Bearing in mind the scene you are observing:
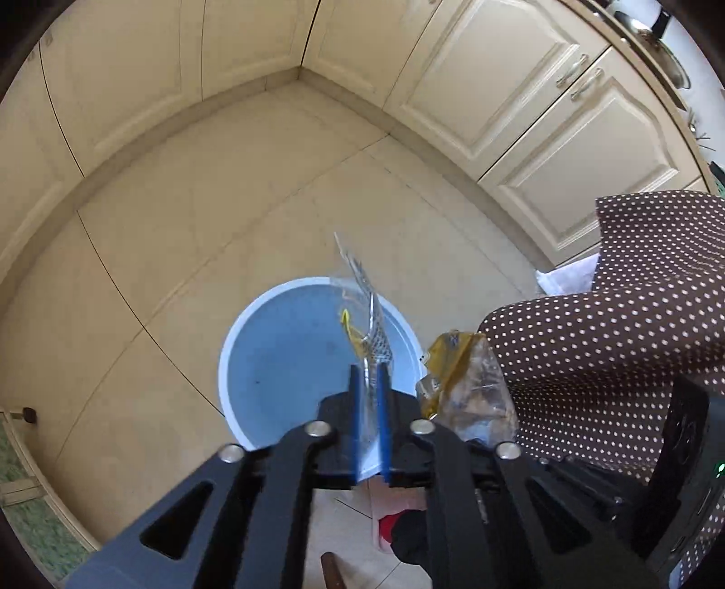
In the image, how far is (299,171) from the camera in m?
0.64

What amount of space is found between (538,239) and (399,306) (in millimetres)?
547

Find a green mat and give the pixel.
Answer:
[32,521]

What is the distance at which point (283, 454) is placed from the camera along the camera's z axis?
0.06 meters

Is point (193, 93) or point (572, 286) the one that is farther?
point (193, 93)

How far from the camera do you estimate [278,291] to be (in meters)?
0.28

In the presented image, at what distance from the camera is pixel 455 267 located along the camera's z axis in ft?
2.31

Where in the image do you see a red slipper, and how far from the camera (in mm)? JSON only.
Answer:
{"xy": [387, 528], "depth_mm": 403}

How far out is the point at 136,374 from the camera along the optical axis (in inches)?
14.78

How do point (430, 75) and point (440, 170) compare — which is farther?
point (440, 170)

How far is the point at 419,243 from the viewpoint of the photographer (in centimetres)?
68.7

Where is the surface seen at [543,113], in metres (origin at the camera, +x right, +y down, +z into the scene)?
(0.447, -0.469, 0.470)

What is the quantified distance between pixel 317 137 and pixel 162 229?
49.1 cm

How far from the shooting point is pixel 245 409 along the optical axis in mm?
262

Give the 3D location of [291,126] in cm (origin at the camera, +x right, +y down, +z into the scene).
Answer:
(-21.2, -51.2, 68.5)

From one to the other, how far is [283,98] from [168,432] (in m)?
0.97

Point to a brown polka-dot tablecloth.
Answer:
[611,345]

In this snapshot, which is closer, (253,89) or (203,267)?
(203,267)

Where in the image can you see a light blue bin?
(280, 362)

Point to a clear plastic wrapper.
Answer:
(366, 313)

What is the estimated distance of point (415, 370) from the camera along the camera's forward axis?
32.7cm

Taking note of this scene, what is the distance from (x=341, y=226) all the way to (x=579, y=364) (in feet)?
1.78
